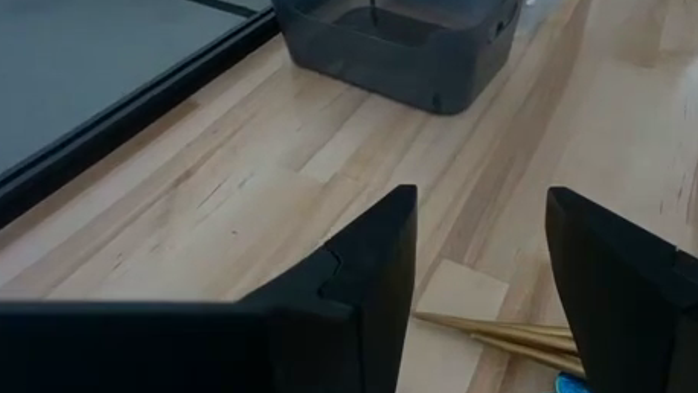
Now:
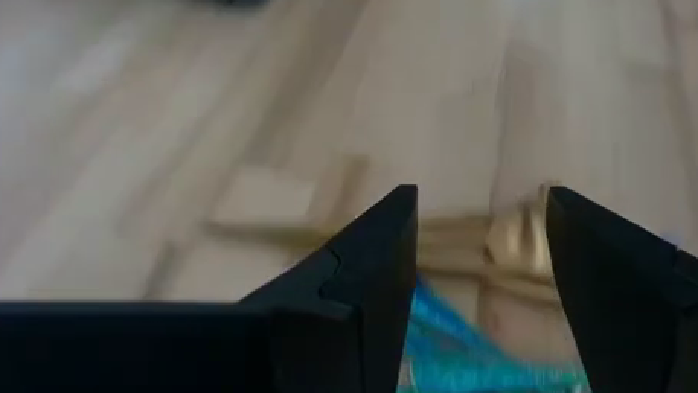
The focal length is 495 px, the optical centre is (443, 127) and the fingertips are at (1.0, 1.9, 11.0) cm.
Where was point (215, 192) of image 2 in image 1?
[419, 283]
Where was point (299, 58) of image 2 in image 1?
[493, 163]
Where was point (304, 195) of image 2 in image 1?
[497, 296]
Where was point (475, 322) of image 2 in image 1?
out of view
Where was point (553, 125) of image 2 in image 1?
out of view
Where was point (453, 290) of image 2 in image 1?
out of view
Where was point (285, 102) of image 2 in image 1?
[481, 204]
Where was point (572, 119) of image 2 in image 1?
out of view
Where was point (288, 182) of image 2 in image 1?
[483, 280]
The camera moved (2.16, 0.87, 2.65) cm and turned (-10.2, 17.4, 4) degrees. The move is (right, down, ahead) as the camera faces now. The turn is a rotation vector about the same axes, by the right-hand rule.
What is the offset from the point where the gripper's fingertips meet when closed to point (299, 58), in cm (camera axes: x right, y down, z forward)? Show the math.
Match in image 1: (493, 163)
Lens distortion: small
With the camera's turn undone = (493, 163) rotated by (10.2, -17.4, -4) degrees = (340, 76)
Disparity in x = 340 − 299 = 41 px
Pixels from centre = 340 − 443 = -103 px
Depth = (focal length × move right − pixels from centre × move ahead) / disparity = (495 × 2.16 − (-103) × 2.65) / 41 = (1069.2 − (-272.95)) / 41 = 1342.15 / 41 = 32.7 cm
Right of the camera = (x − centre x) × depth / focal length = (299 − 443) × 32.7 / 495 = -9.5 cm
Down from the camera = (y − centre y) × depth / focal length = (58 − 127) × 32.7 / 495 = -4.6 cm
From the fingertips = (right, down, depth) − fingertips = (-9.5, -4.6, 32.7) − (1.0, 1.9, 11.0) = (-10.5, -6.5, 21.7) cm
Would closing now pinch that exact spot? no
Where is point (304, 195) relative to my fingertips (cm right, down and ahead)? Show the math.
Match in image 1: (497, 296)
Lens distortion: small
With the camera's turn undone = (497, 296) rotated by (10.2, -17.4, -4) degrees = (354, 204)
Disparity in x = 354 − 304 = 50 px
Pixels from centre = 354 − 443 = -89 px
Depth = (focal length × move right − pixels from centre × move ahead) / disparity = (495 × 2.16 − (-89) × 2.65) / 50 = (1069.2 − (-235.85)) / 50 = 1305.05 / 50 = 26.1 cm
Right of the camera = (x − centre x) × depth / focal length = (304 − 443) × 26.1 / 495 = -7.3 cm
Down from the camera = (y − centre y) × depth / focal length = (195 − 127) × 26.1 / 495 = 3.6 cm
From the fingertips = (right, down, depth) − fingertips = (-7.3, 3.6, 26.1) − (1.0, 1.9, 11.0) = (-8.3, 1.7, 15.1) cm
Would closing now pinch that exact spot? no
